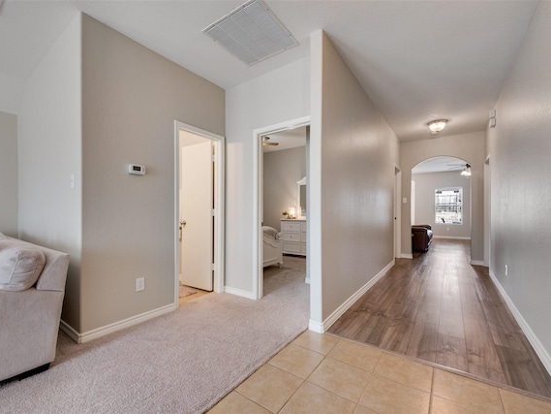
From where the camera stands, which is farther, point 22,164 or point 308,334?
point 22,164

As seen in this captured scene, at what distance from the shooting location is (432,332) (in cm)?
231

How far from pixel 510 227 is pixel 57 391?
13.5ft

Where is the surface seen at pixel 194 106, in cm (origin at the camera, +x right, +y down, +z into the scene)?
(-93, -115, 296)

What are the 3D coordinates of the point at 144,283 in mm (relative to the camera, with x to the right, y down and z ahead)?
(-1261, 737, 2481)

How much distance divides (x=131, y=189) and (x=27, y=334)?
124 cm

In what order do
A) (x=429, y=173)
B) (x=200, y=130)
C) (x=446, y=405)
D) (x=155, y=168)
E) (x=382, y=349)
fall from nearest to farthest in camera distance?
(x=446, y=405) < (x=382, y=349) < (x=155, y=168) < (x=200, y=130) < (x=429, y=173)

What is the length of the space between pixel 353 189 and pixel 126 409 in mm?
2699

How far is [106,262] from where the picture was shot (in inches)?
86.3

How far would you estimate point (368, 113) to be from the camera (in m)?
3.59

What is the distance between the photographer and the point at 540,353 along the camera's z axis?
190 cm

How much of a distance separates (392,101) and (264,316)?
339 centimetres

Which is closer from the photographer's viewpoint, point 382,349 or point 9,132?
point 382,349

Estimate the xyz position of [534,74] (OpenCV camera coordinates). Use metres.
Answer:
(2.11, -1.08, 2.14)

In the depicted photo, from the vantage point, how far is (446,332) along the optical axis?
231 centimetres

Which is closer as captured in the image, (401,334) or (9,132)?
(401,334)

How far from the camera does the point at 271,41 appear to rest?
94.5 inches

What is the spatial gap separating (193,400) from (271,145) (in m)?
5.61

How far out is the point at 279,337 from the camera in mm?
2163

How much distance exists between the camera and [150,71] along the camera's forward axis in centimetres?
253

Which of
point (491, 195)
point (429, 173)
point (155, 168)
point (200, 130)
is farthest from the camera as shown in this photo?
point (429, 173)

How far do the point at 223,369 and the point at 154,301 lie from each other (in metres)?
1.21

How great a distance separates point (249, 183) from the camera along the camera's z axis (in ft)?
10.3
